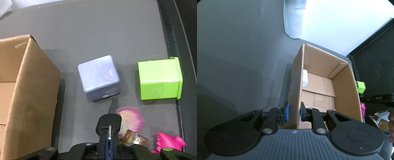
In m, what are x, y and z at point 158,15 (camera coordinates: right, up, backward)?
(0.104, 0.115, -0.289)

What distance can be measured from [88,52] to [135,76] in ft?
0.261

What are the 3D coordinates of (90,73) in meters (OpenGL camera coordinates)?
(-0.009, 0.008, -0.207)

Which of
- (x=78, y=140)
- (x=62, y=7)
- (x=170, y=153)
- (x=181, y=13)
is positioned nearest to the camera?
(x=170, y=153)

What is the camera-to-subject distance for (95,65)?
21.0 centimetres

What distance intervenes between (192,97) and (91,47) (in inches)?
6.38

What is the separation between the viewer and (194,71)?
23.1cm

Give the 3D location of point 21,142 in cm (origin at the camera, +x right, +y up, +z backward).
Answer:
(-6.7, -5.2, -13.8)

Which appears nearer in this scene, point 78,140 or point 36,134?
point 36,134

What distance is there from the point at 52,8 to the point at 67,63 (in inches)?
5.42

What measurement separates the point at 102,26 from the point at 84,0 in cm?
8.2

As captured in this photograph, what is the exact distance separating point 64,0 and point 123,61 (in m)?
0.186

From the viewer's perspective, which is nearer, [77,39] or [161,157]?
[161,157]

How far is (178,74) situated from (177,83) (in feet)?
0.033

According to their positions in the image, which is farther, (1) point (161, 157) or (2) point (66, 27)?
(2) point (66, 27)

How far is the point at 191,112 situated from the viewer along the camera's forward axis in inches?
8.19

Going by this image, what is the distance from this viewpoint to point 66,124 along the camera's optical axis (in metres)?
0.225

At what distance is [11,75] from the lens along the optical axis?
233mm

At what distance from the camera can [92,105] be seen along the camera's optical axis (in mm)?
232

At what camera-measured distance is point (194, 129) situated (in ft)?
0.649

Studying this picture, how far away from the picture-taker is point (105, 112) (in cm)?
22.6

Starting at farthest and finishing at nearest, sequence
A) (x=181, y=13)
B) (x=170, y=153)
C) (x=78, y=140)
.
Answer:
(x=181, y=13), (x=78, y=140), (x=170, y=153)

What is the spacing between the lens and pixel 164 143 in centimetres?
18.4
